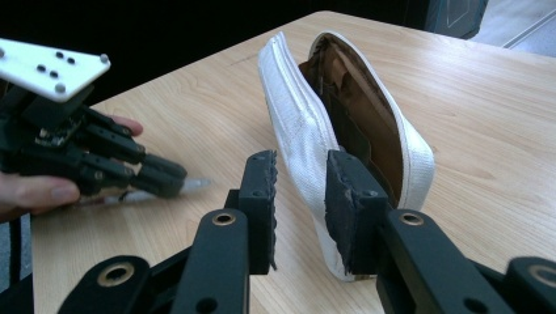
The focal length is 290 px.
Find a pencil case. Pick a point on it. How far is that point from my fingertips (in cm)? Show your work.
Where the fingertips would meet: at (299, 173), depth ≈ 11.2 cm
Pencil case: at (306, 87), depth ≈ 16.4 cm
Ahead = object depth - fingertip depth = 16.4 - 11.2 = 5.2 cm
Right of the fingertips ≈ 0.8 cm
Down from the fingertips ≈ -4.7 cm
Distance = √(ahead² + right² + down²) = √(5.2² + 0.8² + (-4.7)²) = 7.1 cm
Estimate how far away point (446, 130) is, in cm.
29.1
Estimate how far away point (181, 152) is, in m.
0.33
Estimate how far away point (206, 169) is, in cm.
30.1
